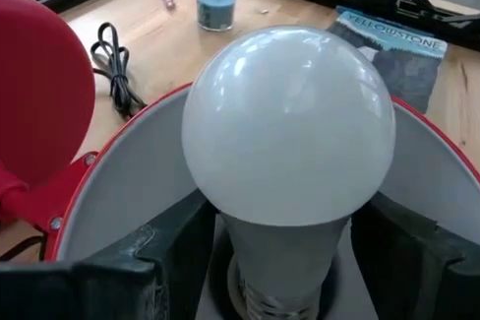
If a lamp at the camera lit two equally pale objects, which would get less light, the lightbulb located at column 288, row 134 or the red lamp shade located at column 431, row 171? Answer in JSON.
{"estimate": "the red lamp shade"}
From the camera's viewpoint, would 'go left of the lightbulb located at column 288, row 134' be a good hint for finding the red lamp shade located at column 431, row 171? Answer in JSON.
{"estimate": "no"}
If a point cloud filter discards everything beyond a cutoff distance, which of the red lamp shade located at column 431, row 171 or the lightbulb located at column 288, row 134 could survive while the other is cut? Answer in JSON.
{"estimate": "the lightbulb"}
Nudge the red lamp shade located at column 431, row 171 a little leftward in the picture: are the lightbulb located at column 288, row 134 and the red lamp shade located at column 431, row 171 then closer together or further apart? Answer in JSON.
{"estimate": "closer together"}
